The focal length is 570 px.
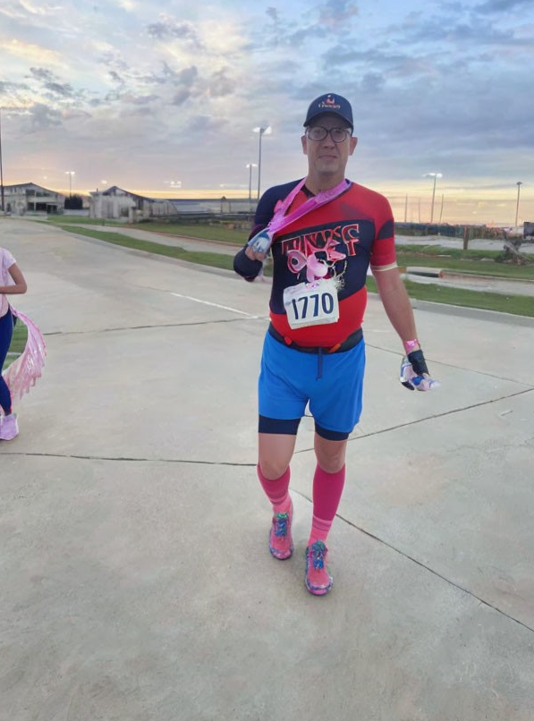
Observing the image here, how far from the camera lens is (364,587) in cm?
257

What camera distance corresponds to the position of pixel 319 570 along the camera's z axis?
8.38ft

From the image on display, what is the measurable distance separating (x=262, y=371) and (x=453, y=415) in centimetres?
263

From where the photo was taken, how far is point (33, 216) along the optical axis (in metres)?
58.1

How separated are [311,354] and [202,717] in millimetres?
1387

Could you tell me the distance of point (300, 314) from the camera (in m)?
2.41

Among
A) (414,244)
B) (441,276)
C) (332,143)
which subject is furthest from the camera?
(414,244)

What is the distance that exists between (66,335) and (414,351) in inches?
224

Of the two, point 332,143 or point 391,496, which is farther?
point 391,496

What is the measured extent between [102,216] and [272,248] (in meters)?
54.8

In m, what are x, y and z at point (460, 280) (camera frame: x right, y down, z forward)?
(5.29, -2.19, 15.71)

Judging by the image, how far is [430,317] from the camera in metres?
8.94

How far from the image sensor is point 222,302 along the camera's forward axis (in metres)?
9.94

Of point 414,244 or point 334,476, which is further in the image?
point 414,244

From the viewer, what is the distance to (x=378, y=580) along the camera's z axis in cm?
262

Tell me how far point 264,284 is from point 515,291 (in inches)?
225

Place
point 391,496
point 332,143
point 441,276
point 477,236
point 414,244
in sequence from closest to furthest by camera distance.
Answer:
point 332,143
point 391,496
point 441,276
point 414,244
point 477,236

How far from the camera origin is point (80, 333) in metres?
7.40

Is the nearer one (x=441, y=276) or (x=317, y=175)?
(x=317, y=175)

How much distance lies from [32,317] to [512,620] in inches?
301

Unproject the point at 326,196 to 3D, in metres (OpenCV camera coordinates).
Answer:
(0.25, -0.68, 2.38)

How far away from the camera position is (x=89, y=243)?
21447 mm

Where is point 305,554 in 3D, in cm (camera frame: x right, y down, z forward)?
(19, 95, 282)
